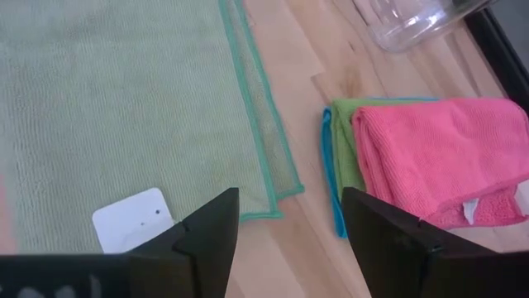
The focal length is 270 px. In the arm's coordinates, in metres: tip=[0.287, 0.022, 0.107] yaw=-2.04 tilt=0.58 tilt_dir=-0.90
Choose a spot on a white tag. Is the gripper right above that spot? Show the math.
White tag: at (133, 219)
Going straight down, the gripper lands at: (239, 194)
Error right in the picture ≈ -0.082 m
Error up in the picture ≈ -0.019 m
Picture right, in the arm's axes = (cos(yaw), sin(yaw)) = (cos(-2.04), sin(-2.04)) = (-0.452, -0.892)
Picture up, in the arm's axes = (-sin(yaw), cos(yaw)) = (0.892, -0.452)
Move = error right × picture right + error up × picture up = -0.082 × (-0.452, -0.892) + (-0.019) × (0.892, -0.452) = (0.020, 0.082) m
New position = tip + move = (0.287, 0.022) + (0.020, 0.082) = (0.307, 0.104) m
Distance to move = √(0.020² + 0.082²) = 0.084 m
Lined up (within 0.02 m)? 0.084 ≥ 0.02, so no
